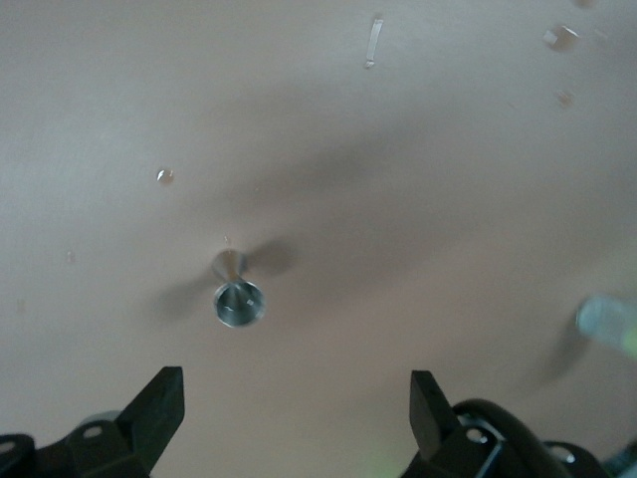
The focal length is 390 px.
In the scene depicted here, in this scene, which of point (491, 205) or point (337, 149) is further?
point (491, 205)

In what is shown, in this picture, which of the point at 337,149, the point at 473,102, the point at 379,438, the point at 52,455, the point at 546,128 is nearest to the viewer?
the point at 52,455

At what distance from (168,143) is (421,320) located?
0.43 m

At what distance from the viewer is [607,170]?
0.62 metres

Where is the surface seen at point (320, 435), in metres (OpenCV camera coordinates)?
(-0.001, 0.297, 0.592)

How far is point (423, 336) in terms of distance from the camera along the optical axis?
0.60m

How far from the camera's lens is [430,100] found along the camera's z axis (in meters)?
0.50

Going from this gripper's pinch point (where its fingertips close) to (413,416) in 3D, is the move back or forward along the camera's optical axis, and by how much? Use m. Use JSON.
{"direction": "back", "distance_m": 0.018}

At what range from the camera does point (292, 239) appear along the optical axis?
0.49 metres

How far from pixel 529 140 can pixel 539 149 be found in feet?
0.09

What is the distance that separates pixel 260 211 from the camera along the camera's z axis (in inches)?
18.43

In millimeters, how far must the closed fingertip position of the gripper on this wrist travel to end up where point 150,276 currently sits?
342

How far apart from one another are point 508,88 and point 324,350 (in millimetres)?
444

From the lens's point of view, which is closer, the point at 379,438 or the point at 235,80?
the point at 235,80

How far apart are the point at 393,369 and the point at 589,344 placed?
0.42m

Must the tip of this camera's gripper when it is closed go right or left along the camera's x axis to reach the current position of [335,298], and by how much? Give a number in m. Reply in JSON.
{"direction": "right", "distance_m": 0.030}

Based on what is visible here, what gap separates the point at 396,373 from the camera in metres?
0.60

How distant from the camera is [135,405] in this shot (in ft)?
0.42

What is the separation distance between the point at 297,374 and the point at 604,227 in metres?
0.57

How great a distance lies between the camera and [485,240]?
0.58 metres

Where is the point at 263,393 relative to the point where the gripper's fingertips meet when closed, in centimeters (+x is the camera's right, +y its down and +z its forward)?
(-7.2, 14.9, 37.5)

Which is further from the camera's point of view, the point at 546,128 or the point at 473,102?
the point at 546,128

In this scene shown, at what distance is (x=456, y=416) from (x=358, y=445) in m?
0.57

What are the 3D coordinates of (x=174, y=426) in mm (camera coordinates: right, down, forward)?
(-57, 71, 147)

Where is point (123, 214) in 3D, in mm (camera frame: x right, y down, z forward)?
(-218, -32, 422)

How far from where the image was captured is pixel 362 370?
22.92 inches

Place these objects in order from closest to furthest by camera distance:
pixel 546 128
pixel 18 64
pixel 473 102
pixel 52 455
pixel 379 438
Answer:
pixel 52 455 → pixel 18 64 → pixel 473 102 → pixel 546 128 → pixel 379 438
